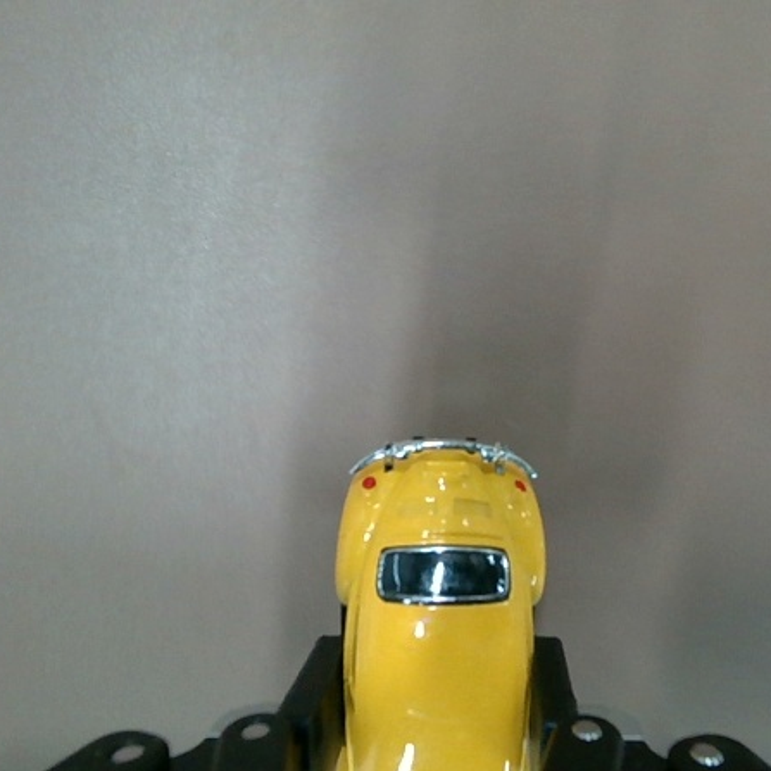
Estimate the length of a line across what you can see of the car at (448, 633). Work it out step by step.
Real size ≈ 4.0 cm
Opposite edges: (344, 632), (534, 635)
Size in pixels = √((534 − 344)² + (635 − 632)²) = 190 px
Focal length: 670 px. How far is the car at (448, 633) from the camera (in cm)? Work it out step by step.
Depth = focal length × real size / size in pixels = 670 × 4.0 / 190 = 14.1 cm
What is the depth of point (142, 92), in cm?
20.5
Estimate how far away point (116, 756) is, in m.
0.106
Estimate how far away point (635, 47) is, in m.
0.226
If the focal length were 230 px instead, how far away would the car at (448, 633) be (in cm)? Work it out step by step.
Depth = focal length × real size / size in pixels = 230 × 4.0 / 190 = 4.8 cm
